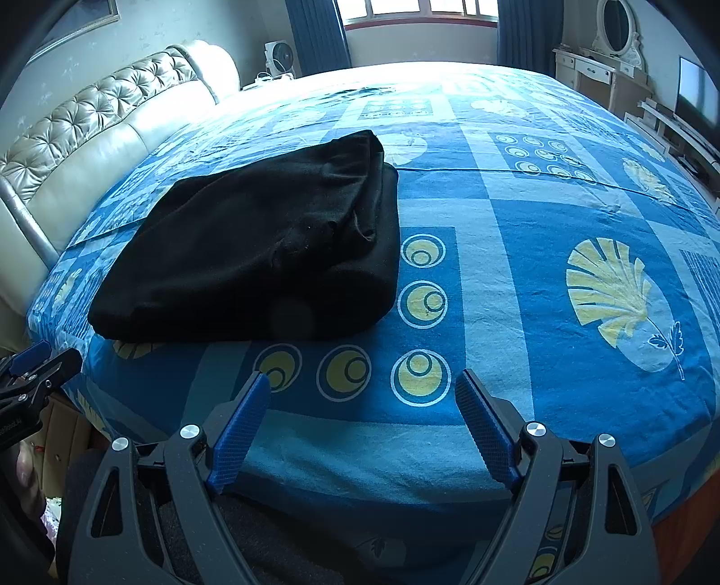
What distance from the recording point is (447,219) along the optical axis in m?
0.226

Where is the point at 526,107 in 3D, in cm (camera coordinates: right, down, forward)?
(36.9, -44.1, 42.9)

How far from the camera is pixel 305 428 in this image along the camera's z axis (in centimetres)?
14.1

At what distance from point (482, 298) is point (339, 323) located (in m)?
0.096

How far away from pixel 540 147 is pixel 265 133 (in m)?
0.533

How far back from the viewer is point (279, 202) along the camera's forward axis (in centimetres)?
20.3

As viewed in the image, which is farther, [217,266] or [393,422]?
[217,266]

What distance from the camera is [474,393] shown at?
0.307 ft

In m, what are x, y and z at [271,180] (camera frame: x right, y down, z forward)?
(-0.081, -0.106, 0.215)

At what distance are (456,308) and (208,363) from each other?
0.180 metres

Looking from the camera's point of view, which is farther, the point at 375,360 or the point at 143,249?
the point at 143,249

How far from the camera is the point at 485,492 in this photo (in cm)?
10.5

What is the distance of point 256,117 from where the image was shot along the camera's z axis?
64.4 centimetres

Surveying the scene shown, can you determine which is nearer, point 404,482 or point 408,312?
point 404,482

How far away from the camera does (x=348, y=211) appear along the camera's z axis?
159mm

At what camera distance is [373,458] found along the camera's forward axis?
0.127 meters

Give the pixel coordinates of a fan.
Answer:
(280, 59)

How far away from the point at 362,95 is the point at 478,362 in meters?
0.704
